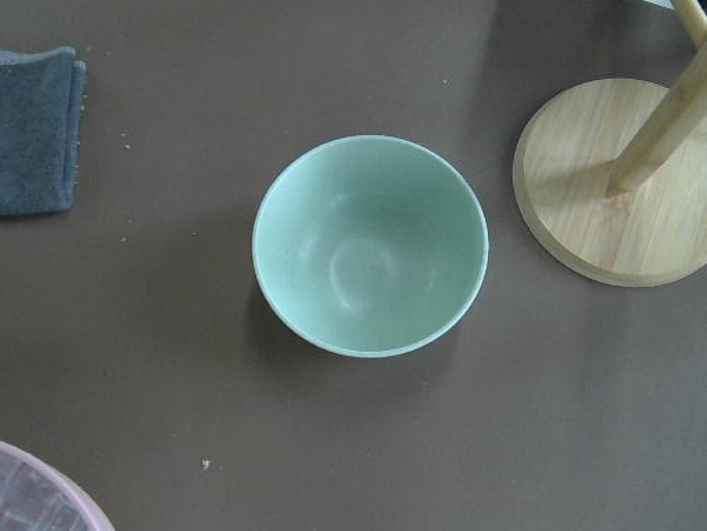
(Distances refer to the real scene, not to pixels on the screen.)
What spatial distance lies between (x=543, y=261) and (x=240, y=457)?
0.751 ft

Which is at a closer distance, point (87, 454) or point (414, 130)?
point (87, 454)

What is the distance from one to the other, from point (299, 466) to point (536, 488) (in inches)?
5.59

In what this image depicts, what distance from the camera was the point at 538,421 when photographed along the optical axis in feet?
1.264

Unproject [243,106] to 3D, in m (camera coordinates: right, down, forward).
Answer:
(-0.078, -0.113, 0.459)

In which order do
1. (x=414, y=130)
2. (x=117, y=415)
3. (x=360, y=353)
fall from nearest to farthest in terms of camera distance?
(x=360, y=353), (x=117, y=415), (x=414, y=130)

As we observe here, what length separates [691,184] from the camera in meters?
0.417

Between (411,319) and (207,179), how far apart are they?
0.570ft

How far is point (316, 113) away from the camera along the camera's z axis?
0.455m

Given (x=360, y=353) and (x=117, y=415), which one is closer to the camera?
(x=360, y=353)

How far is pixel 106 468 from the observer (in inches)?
15.18

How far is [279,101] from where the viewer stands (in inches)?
18.09

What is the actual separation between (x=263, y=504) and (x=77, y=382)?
5.47 inches

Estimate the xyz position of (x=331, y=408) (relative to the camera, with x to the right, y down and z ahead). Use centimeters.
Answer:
(-1.4, 8.8, 39.2)

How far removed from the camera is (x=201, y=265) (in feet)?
1.388

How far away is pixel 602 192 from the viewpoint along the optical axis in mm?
417

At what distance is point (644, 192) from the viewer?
41.5cm

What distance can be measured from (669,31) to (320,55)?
0.260 metres

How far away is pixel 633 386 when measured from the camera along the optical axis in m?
0.389

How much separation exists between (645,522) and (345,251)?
243mm

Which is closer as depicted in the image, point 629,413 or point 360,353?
point 360,353

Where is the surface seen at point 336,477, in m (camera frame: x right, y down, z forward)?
(-0.010, 0.127, 0.379)

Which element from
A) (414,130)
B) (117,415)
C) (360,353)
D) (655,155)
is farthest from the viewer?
(414,130)
